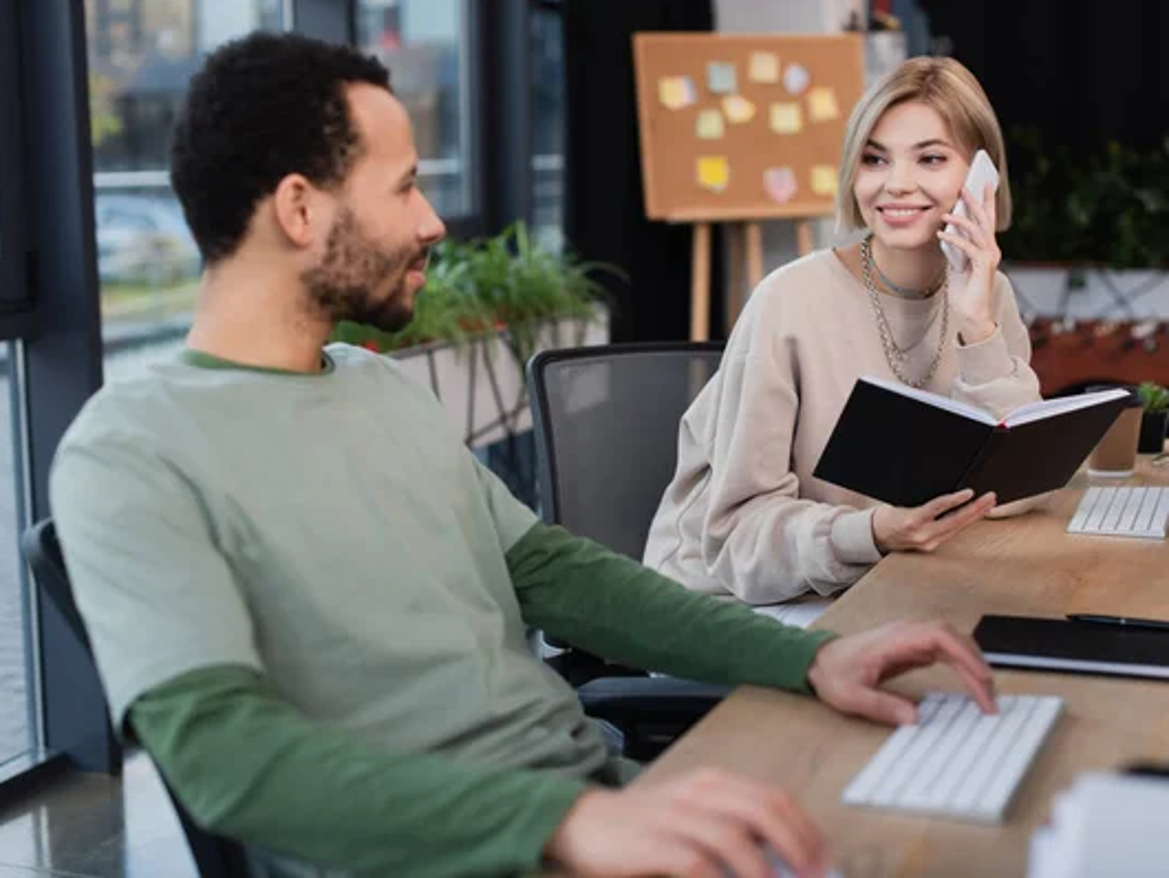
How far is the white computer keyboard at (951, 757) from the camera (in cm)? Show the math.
Endpoints: (843, 800), (1062, 702)
Real size ≈ 17.6 cm
Size in pixels = sqrt((1062 - 843)^2 + (800 - 702)^2) = 240 px
Focal length ≈ 1710 px
Distance = focal length * real size / size in pixels = 1710 * 17.6 / 240 = 125.4 cm
